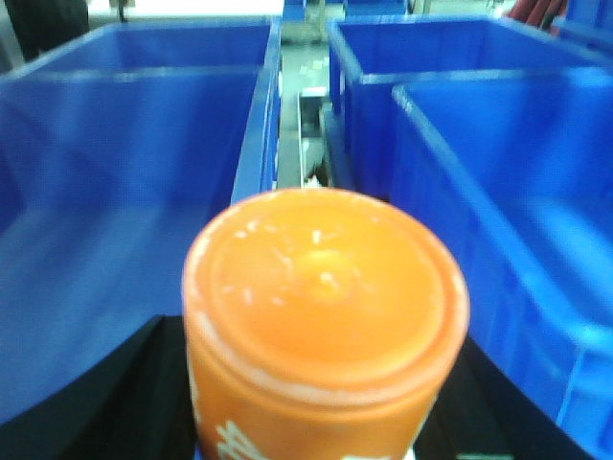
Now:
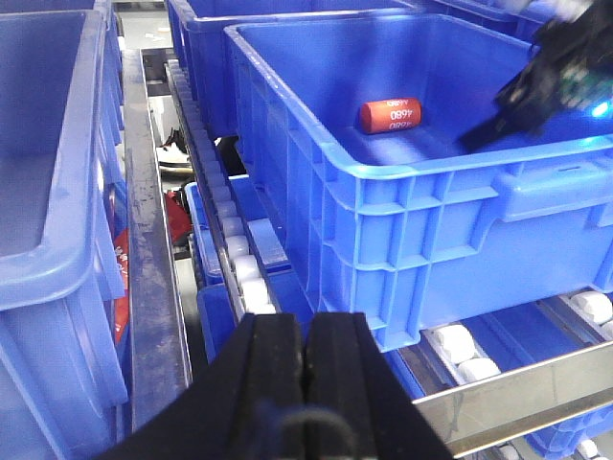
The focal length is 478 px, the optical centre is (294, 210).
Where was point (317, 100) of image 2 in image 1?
[486, 172]
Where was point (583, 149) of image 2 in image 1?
out of view
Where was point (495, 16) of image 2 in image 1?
out of view
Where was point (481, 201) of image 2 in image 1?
out of view
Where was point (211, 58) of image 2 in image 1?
[371, 117]
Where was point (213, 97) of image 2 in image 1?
[366, 155]
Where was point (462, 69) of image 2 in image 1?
out of view
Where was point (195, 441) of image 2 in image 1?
on the gripper
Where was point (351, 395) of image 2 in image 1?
on the gripper
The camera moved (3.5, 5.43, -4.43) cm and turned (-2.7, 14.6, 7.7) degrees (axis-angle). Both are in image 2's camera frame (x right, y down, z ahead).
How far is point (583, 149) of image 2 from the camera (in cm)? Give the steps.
In image 1: out of view, so can't triangulate
Depth ≈ 30.5 cm
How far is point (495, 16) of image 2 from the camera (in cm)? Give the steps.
In image 1: out of view, so can't triangulate
Depth ≈ 73.3 cm
